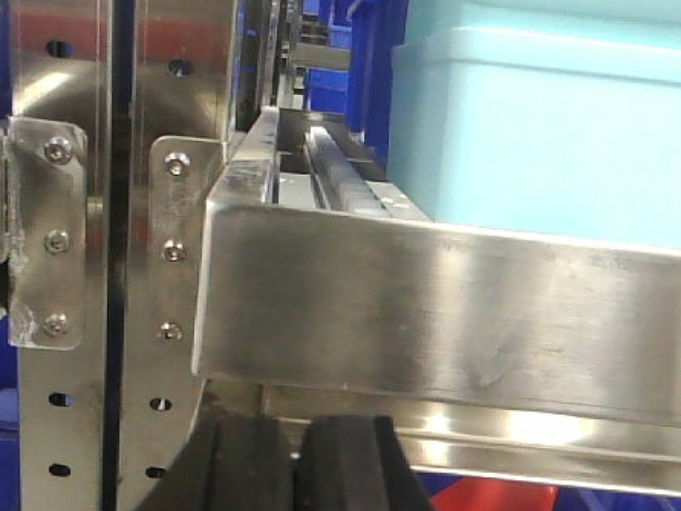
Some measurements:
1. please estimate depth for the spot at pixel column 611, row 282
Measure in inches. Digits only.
11.5
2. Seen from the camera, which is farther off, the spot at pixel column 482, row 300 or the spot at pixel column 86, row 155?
spot at pixel column 86, row 155
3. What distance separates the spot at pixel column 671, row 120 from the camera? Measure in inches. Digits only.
14.4
